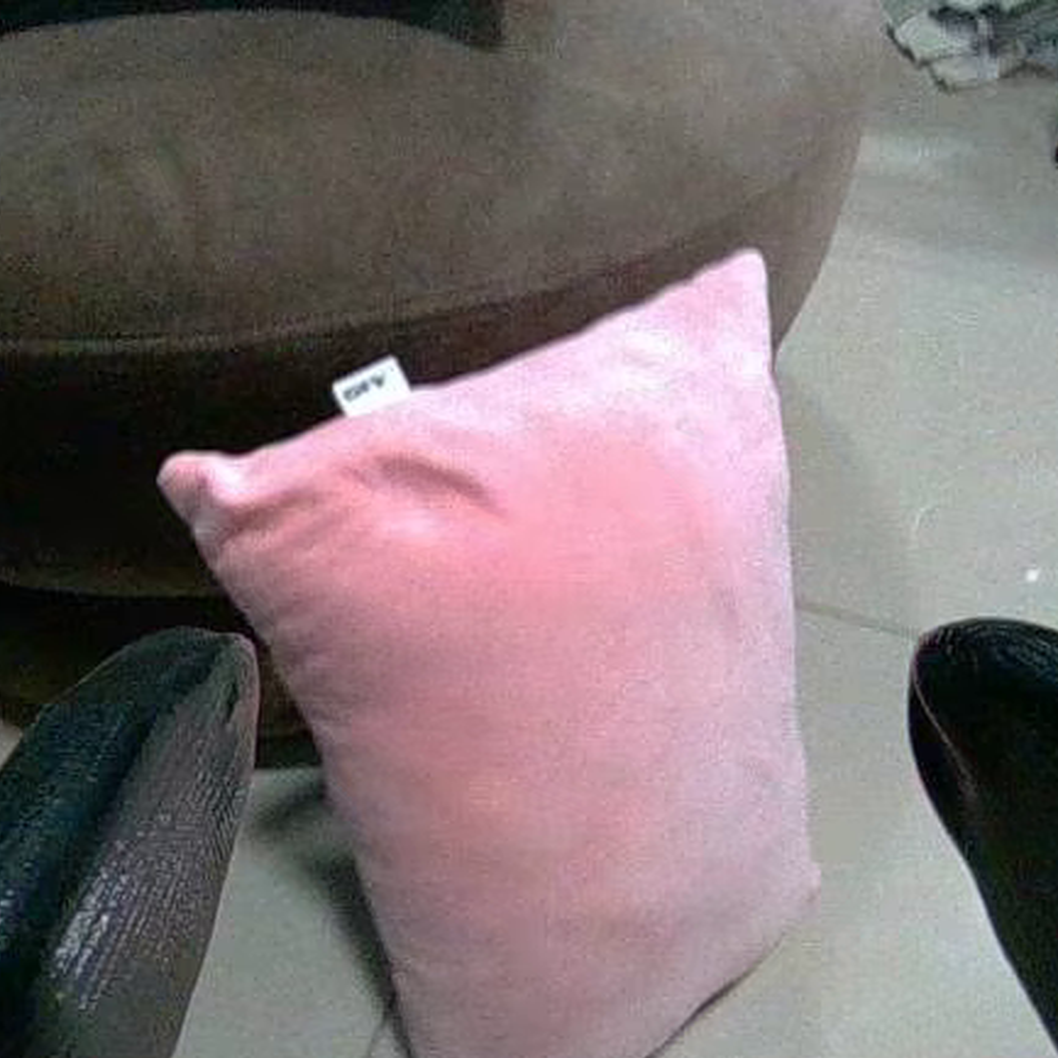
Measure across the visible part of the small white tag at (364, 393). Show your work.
Physical span ≈ 3.2 cm
Endpoints: (337, 407), (405, 373)
Span in pixels = √((405 - 337)² + (407 - 373)²) = 76 px
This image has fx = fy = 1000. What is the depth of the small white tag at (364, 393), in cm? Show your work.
Distance from the camera = focal length × physical span / span in pixels = 1000 × 3.2 / 76 = 42.1 cm
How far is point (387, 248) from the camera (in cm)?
42.2
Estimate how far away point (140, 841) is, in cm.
7.1
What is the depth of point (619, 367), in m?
0.429
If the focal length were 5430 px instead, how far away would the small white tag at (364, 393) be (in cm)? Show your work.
Distance from the camera = focal length × physical span / span in pixels = 5430 × 3.2 / 76 = 228.6 cm
